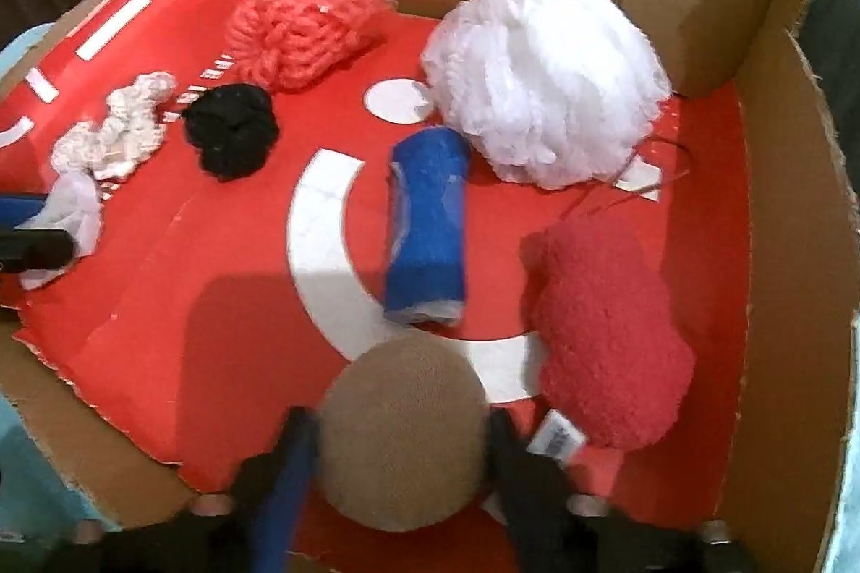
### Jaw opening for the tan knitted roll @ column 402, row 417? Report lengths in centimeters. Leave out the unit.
4.3

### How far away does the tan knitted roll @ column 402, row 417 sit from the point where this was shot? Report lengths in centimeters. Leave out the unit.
11.1

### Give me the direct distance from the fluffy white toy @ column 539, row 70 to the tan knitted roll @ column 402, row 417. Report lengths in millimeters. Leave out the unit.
112

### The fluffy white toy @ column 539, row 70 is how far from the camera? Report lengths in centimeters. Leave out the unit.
12.2

